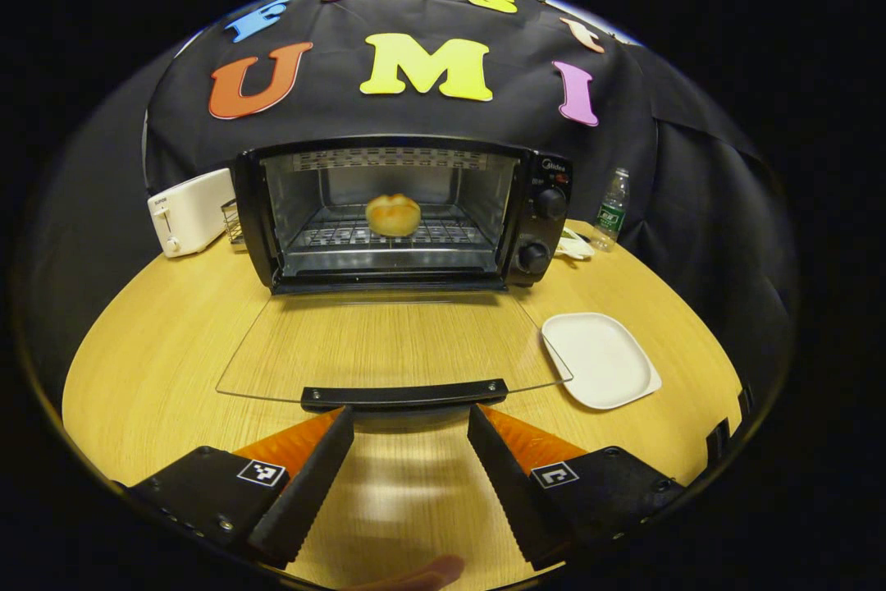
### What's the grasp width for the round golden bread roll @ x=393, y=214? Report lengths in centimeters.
around 6.7 centimeters

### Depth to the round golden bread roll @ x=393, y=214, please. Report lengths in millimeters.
around 284 millimeters

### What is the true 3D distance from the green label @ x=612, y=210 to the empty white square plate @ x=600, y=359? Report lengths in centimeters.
around 36.7 centimeters

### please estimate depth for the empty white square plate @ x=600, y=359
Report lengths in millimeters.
around 211 millimeters

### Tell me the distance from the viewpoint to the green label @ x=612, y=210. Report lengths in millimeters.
around 374 millimeters

